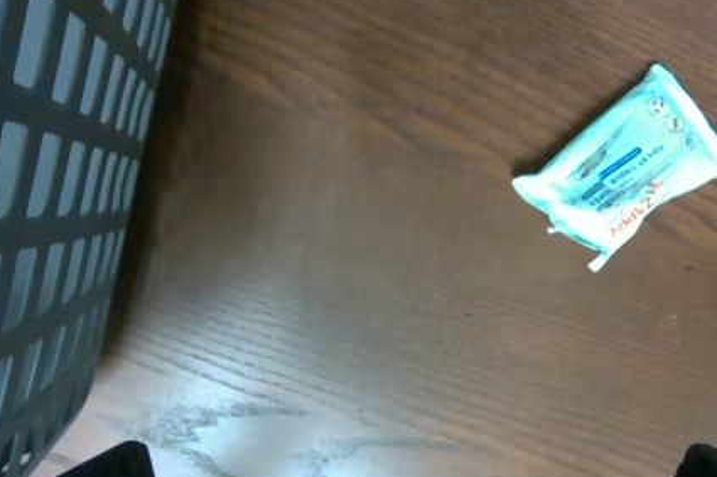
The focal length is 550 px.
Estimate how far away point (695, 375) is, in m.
0.403
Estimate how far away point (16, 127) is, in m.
0.147
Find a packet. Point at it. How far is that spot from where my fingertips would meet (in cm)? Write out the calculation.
Where the fingertips would meet: pixel (404, 475), depth ≈ 9.5 cm
Packet: pixel (648, 152), depth ≈ 34.1 cm
Forward = object depth - fingertip depth = 34.1 - 9.5 = 24.6 cm
Right of the fingertips ≈ 15.0 cm
Down from the fingertips ≈ -11.4 cm
Straight-line distance = sqrt(forward^2 + right^2 + down^2) = sqrt(24.6^2 + 15.0^2 + (-11.4)^2) = 31.0 cm
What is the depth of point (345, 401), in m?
0.358
